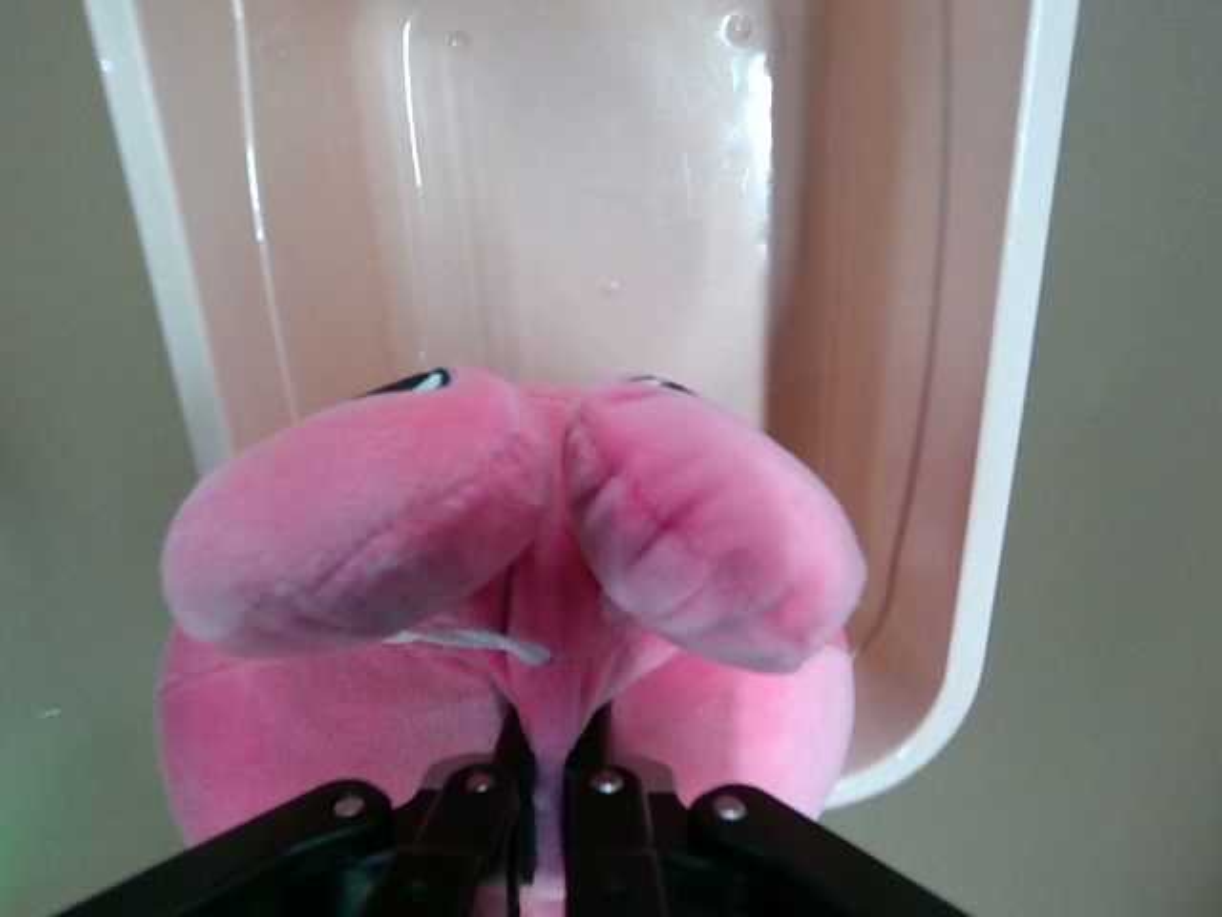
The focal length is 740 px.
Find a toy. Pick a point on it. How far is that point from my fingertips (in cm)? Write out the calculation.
Where the fingertips would meet: pixel (567, 730), depth ≈ 16.4 cm
Toy: pixel (464, 545), depth ≈ 12.2 cm
Forward = object depth - fingertip depth = 12.2 - 16.4 = -4.2 cm
Right of the fingertips ≈ -1.4 cm
Down from the fingertips ≈ -4.6 cm
Total distance = √(forward² + right² + down²) = √((-4.2)² + (-1.4)² + (-4.6)²) = 6.4 cm
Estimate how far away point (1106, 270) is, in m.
0.339
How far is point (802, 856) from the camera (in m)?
0.099
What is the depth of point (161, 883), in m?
0.094
